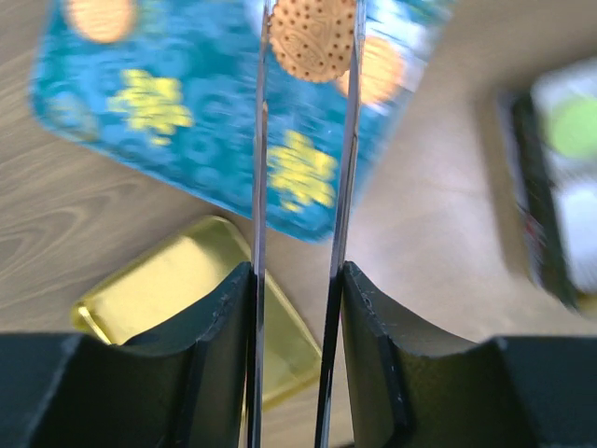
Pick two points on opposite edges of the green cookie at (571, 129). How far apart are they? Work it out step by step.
Actual size ≈ 4.1 cm
Edges: (571, 100), (571, 157)
Apparent size = 157 − 100 = 57 px
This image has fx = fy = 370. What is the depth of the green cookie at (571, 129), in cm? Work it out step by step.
Depth = focal length × actual size / apparent size = 370 × 4.1 / 57 = 26.6 cm
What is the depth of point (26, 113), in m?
0.295
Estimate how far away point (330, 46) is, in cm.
17.3
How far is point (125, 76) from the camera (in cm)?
28.2
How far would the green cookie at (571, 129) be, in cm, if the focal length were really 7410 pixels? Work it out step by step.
Depth = focal length × actual size / apparent size = 7410 × 4.1 / 57 = 533.0 cm
